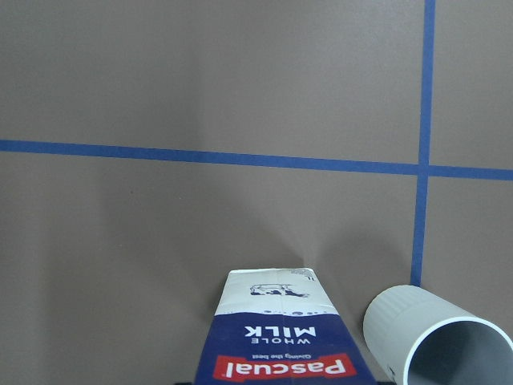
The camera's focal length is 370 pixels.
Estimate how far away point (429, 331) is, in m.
0.25
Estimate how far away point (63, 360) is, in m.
0.33
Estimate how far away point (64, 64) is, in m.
0.32
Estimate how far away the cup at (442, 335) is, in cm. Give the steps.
Real size ≈ 11.0 cm
Edge pixels: (364, 335), (506, 335)
Size in the image = 506 - 364 = 142 px
Distance from the camera = focal length × real size / size in the image = 370 × 11.0 / 142 = 28.7 cm
